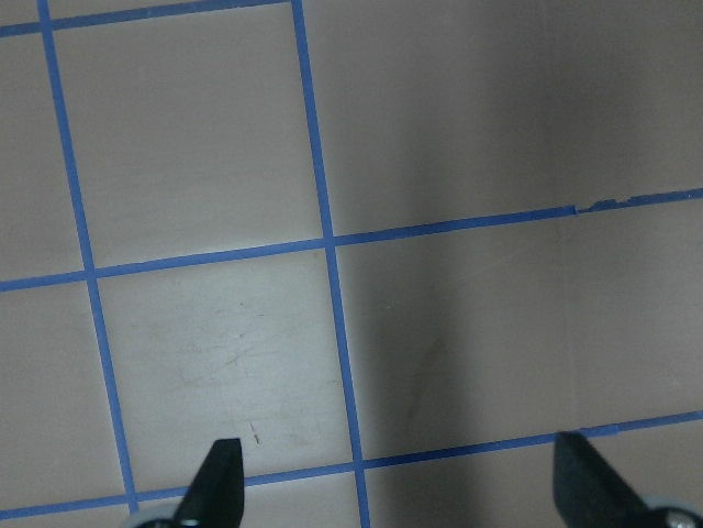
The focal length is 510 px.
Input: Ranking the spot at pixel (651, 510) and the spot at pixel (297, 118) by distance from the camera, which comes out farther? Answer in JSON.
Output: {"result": "spot at pixel (297, 118)"}
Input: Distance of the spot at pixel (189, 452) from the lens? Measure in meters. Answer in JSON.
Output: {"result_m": 0.535}
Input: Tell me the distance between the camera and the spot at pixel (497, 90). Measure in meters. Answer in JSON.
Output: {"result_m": 0.507}
